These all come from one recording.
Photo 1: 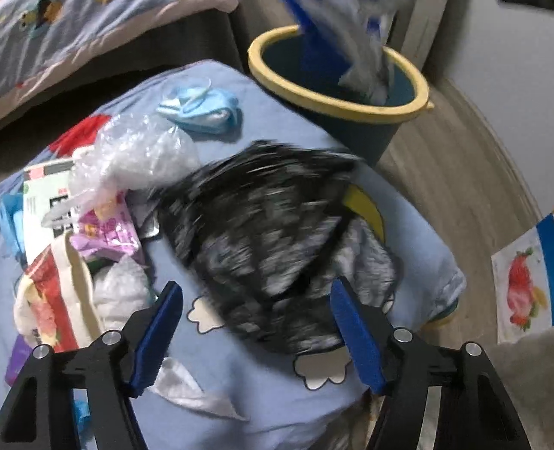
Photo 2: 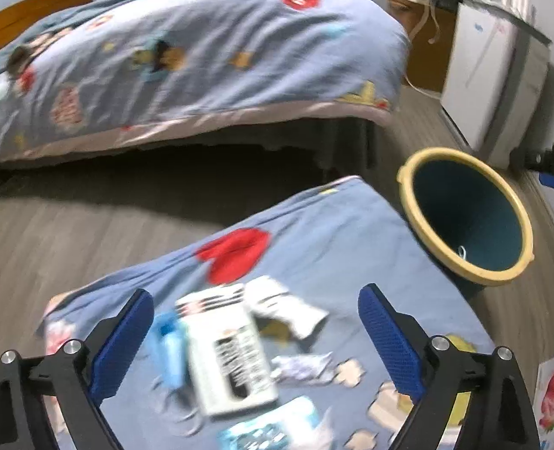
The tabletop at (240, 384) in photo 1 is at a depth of 6 inches.
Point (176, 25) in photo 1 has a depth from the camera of 15 inches.
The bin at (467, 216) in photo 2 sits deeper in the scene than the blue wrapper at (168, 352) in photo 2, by 9 inches.
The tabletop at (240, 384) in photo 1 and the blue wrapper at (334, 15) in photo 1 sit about 9 inches from each other.
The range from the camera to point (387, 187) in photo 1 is 9 inches.
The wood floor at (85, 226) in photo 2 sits 25 inches from the camera.
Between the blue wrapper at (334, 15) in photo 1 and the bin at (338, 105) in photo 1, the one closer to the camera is the blue wrapper.
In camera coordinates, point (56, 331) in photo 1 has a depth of 5 inches.
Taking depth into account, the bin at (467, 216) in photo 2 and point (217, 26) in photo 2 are 24 inches apart.
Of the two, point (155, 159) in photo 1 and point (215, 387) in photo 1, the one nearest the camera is point (215, 387) in photo 1.
